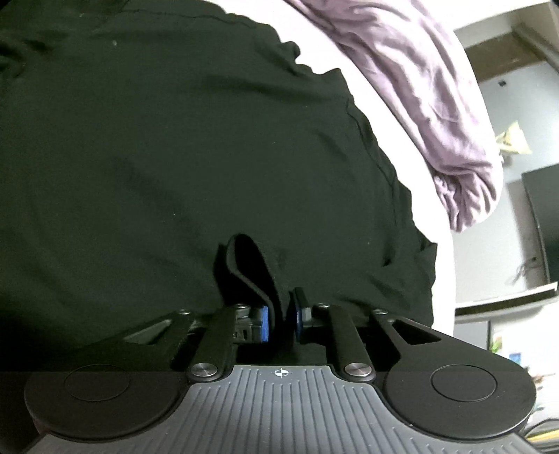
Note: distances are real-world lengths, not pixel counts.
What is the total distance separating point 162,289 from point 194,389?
0.069 m

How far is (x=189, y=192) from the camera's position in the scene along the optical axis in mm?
133

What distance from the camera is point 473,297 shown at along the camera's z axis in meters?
1.353

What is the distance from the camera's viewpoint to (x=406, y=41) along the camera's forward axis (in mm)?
343

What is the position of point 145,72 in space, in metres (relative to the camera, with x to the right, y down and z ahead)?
(-0.086, -0.100, 0.126)

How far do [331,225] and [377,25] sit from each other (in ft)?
1.282

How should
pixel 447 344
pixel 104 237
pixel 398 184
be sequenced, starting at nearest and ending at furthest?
pixel 447 344, pixel 104 237, pixel 398 184

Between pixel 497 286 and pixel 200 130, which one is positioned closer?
pixel 200 130

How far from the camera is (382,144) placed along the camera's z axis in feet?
1.177

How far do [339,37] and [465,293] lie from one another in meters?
1.738

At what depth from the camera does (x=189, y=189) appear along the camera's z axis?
0.134m

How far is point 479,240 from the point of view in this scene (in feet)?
4.922

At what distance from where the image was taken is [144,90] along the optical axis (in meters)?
0.125

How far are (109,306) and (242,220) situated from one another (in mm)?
88

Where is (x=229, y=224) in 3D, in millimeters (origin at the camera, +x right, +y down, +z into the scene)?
(-28, -4, 145)

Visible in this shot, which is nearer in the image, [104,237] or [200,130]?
[104,237]

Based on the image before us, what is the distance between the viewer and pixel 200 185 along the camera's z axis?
0.454ft

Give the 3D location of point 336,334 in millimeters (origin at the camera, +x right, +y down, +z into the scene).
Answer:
(18, 34, 78)

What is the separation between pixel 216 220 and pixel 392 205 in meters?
0.230

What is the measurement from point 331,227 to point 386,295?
9.6 centimetres

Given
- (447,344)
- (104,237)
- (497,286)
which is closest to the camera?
(447,344)

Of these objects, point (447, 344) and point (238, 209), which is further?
point (238, 209)

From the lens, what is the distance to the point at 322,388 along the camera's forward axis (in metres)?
0.054
